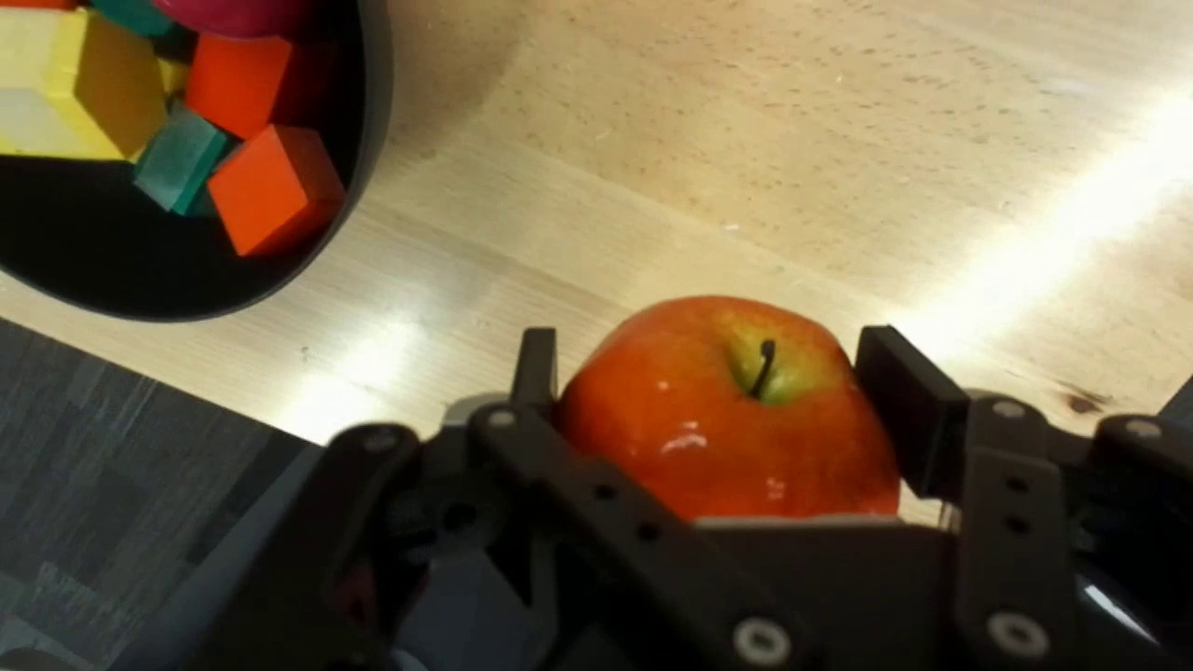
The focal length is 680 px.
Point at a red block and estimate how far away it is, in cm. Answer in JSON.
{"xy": [275, 190], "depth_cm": 21.6}
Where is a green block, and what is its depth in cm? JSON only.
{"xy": [182, 158], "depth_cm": 22.5}
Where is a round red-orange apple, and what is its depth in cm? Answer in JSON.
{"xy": [727, 420], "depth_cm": 13.2}
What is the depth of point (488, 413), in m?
0.118
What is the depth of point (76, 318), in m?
0.310
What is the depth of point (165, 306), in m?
0.227
